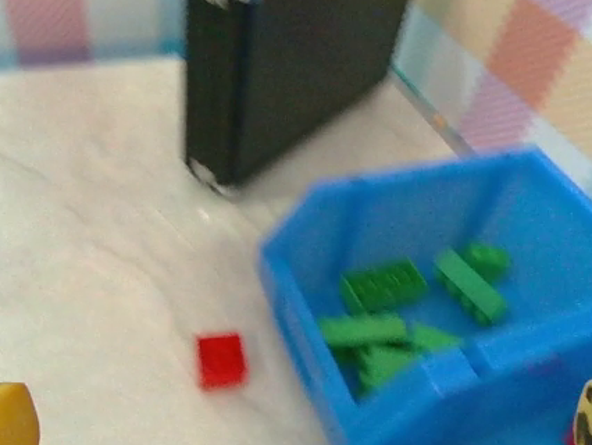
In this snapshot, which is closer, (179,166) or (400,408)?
(400,408)

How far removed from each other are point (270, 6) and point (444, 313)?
276 millimetres

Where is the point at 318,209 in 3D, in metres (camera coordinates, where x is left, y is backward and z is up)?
(-0.016, -0.384, 0.010)

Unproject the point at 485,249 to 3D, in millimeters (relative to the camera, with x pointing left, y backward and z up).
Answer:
(-164, -472, -23)

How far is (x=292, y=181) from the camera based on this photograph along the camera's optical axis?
0.54 meters

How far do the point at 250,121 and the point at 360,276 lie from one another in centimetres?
15.6

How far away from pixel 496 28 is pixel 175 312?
0.44 m

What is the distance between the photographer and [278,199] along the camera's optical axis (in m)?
0.52

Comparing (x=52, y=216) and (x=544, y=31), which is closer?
(x=52, y=216)

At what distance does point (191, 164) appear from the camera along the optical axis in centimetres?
50.1

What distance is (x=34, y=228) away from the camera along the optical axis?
457 millimetres

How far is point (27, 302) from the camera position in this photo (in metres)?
0.41

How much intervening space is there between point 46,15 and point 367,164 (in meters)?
0.42

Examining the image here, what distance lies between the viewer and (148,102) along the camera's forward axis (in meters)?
0.60

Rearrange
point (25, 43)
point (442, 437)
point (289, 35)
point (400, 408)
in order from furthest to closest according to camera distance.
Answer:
point (25, 43) > point (289, 35) > point (442, 437) > point (400, 408)

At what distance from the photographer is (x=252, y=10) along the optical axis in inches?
14.69

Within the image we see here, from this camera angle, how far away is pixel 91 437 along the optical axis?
349 millimetres

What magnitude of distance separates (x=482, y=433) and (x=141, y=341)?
0.25m

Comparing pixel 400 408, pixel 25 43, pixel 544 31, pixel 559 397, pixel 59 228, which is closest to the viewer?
pixel 400 408

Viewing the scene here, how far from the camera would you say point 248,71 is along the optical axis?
1.346ft

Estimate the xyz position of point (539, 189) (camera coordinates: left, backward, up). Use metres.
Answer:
(-0.196, -0.436, 0.026)

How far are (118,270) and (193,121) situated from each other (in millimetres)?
138

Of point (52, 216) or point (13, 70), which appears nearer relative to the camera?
point (52, 216)
